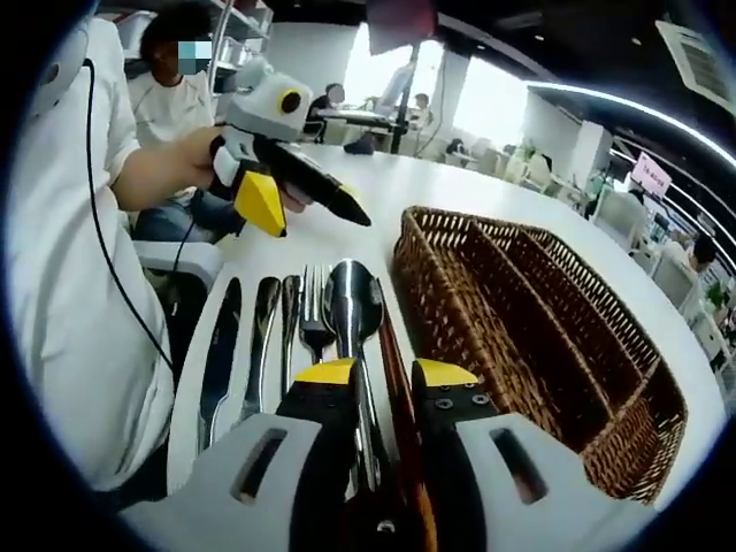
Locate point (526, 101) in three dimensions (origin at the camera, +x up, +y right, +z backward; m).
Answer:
(3.354, 3.114, -3.762)

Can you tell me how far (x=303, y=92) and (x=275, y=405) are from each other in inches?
10.05

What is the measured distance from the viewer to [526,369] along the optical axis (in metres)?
0.15

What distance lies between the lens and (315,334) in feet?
0.52

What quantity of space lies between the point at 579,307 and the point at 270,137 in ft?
1.17

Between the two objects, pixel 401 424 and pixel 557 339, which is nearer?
pixel 401 424

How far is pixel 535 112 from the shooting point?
152.29 inches

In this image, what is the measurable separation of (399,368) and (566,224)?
0.72 m

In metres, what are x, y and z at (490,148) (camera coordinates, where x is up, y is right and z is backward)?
(2.060, 2.067, -3.977)

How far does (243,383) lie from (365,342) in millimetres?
87

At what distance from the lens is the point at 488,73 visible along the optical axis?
3468 millimetres

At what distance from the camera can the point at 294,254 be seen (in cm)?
22.5

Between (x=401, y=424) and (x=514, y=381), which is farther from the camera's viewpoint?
(x=514, y=381)

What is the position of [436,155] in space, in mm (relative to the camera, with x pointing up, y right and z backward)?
(1958, 1057, -4338)

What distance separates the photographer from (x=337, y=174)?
18.11 inches

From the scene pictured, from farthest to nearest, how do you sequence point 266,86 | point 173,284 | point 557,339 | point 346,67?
point 346,67, point 173,284, point 266,86, point 557,339

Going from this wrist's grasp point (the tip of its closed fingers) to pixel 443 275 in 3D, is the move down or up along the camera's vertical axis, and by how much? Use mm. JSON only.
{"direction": "up", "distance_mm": 44}

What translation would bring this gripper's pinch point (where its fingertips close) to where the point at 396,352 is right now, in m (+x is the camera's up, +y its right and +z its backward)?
(-0.010, -0.001, -0.031)

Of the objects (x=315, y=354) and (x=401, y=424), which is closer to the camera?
(x=401, y=424)

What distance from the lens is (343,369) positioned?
0.316 feet

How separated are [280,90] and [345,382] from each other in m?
0.23

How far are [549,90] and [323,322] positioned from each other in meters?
6.27

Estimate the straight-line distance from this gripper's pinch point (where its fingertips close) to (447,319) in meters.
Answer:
0.04

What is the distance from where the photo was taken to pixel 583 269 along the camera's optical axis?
0.800ft

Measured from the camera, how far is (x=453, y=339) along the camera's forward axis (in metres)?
0.13

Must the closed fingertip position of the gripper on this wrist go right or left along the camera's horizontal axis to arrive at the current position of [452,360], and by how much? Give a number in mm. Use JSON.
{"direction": "right", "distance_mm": 30}

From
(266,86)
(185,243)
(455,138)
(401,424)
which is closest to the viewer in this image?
(401,424)
